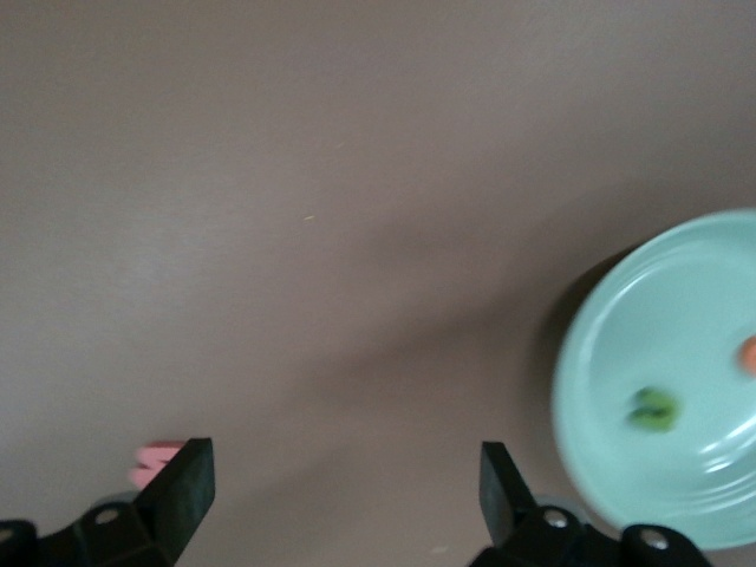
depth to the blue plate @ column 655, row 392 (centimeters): 27.5
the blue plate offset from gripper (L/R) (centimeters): right: 17.8
